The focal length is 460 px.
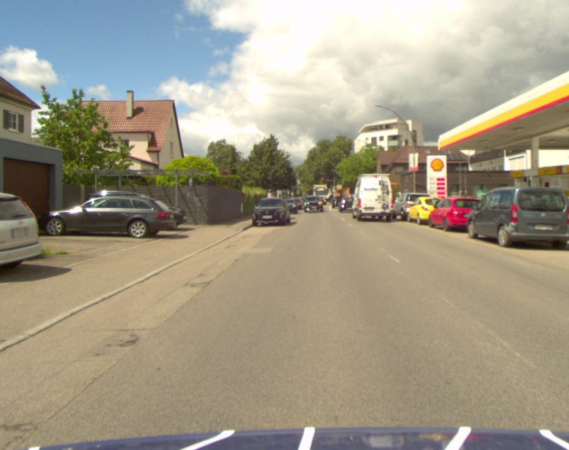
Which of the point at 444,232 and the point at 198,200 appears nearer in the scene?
the point at 444,232

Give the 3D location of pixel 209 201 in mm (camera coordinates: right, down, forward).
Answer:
(-3631, -1175, 23106)

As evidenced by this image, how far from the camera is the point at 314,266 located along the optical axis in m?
11.0

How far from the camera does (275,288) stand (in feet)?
27.9

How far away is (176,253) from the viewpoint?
45.6 feet

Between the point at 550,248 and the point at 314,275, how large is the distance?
8415mm

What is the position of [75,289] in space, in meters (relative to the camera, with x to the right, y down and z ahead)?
(-3.76, 1.14, 8.68)

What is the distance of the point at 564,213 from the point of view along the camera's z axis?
39.7 feet

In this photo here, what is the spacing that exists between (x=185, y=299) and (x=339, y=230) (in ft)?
46.7

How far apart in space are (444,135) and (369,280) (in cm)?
2707

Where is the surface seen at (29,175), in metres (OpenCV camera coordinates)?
(-9.41, -1.88, 17.60)

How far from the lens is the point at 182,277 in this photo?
394 inches

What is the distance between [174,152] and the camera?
44.8m

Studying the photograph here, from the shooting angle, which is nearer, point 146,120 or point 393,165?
point 146,120

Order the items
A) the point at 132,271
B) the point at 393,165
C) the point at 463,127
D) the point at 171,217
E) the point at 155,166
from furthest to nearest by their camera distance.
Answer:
the point at 393,165 > the point at 155,166 > the point at 463,127 > the point at 171,217 > the point at 132,271

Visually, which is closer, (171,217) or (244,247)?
(244,247)

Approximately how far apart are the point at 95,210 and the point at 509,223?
14.1 m

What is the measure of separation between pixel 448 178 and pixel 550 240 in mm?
29957

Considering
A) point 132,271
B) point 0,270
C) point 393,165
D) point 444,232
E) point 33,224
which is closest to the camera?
point 0,270

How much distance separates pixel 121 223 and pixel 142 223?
0.68 metres

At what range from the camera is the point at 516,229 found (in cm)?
1226

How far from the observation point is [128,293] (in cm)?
866

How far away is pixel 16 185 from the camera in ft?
55.3
